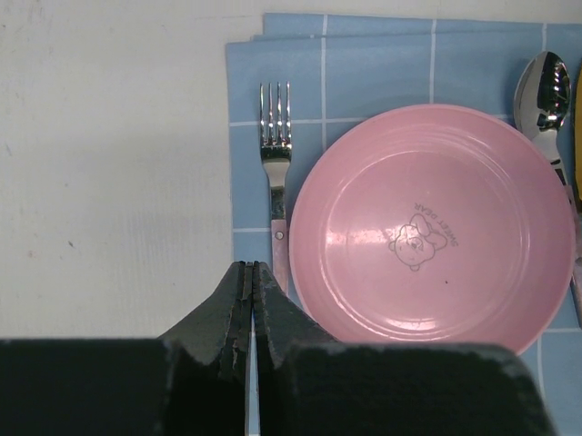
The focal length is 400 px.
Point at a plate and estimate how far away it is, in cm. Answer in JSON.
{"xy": [432, 226], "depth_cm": 30.1}
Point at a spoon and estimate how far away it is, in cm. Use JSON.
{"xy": [542, 94], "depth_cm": 29.0}
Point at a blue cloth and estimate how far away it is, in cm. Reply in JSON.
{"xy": [366, 65], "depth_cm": 31.3}
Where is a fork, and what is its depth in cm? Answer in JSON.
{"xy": [275, 129], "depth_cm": 31.2}
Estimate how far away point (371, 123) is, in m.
0.28
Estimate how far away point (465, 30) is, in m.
0.32
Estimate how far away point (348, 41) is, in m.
0.31
